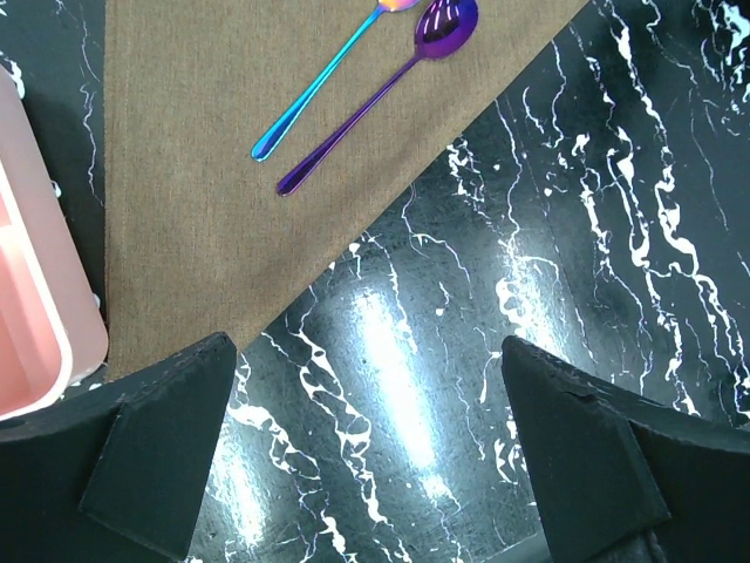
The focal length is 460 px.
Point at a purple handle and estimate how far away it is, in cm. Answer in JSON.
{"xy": [293, 181], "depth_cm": 33.2}
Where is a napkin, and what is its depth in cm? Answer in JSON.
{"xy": [212, 252], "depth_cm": 31.9}
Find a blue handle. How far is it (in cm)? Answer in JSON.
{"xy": [270, 141], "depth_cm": 33.0}
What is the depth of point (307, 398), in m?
0.33
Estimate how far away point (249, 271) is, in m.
0.32
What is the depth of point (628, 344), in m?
0.39
